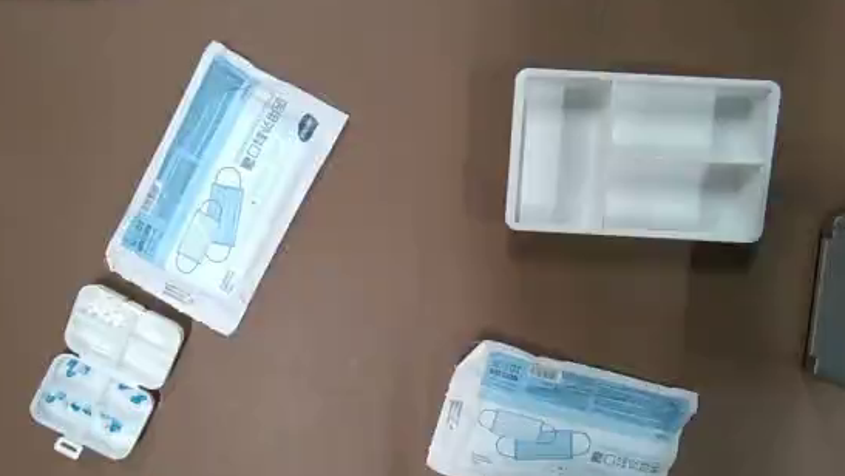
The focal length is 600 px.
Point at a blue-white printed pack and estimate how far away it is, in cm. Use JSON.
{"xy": [249, 141], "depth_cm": 57.1}
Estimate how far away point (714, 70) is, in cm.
56.0
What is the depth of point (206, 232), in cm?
58.1
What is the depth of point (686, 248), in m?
0.581
